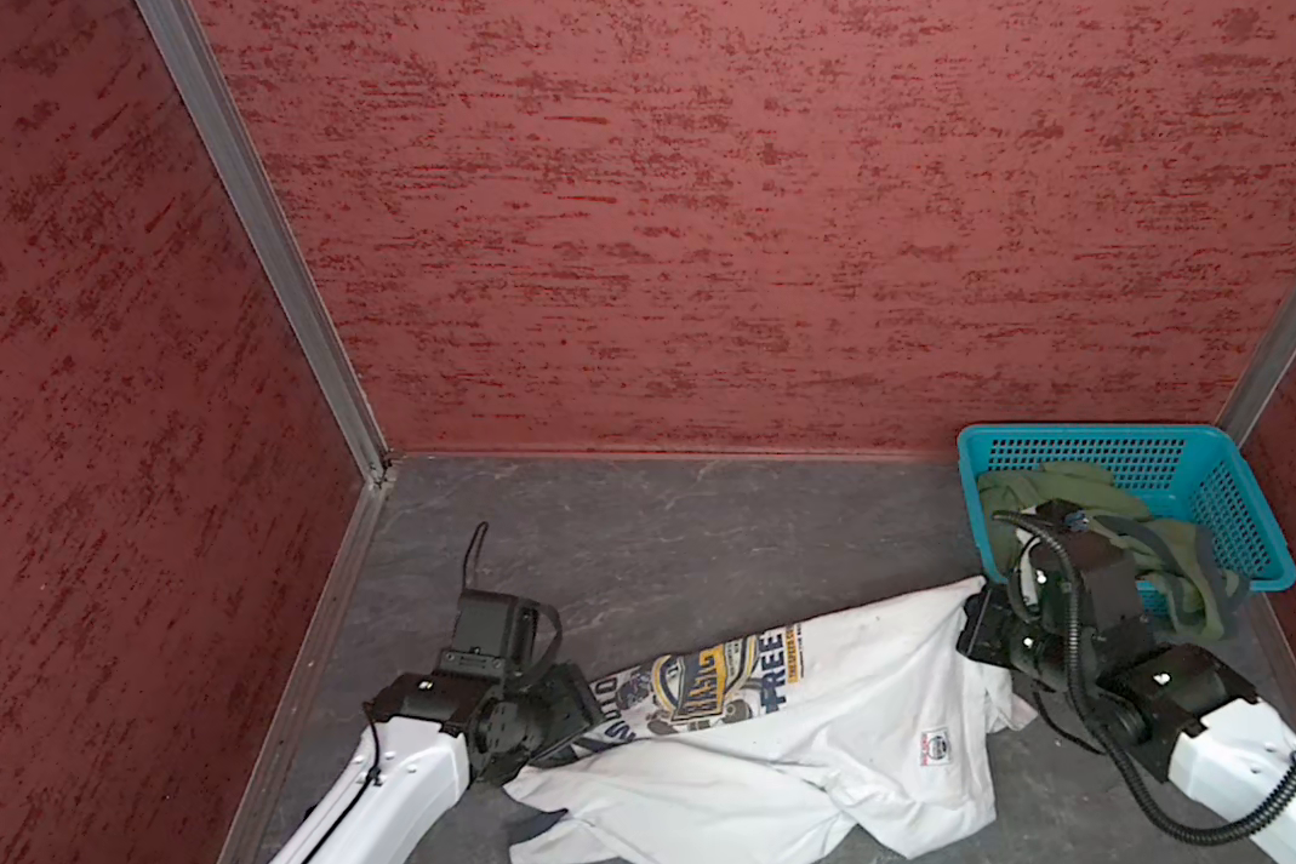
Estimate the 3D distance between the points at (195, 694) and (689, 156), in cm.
74.7
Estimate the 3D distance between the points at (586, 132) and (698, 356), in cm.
30.8
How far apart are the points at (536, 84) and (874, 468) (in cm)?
63.8
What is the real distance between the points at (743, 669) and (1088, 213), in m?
0.634
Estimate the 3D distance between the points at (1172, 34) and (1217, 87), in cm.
8.3
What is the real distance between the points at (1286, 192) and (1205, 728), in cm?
73.9
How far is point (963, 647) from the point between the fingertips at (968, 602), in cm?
10.9
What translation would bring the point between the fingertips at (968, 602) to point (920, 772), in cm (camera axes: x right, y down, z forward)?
-4.2, 16.4, 1.4
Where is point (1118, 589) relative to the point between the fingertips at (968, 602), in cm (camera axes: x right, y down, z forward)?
4.8, -2.5, -22.7
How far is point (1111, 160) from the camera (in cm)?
93.4
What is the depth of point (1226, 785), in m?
0.533
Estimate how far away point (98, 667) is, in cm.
74.9
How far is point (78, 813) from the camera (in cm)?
72.7
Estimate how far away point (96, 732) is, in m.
0.748
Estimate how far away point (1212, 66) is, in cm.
86.4
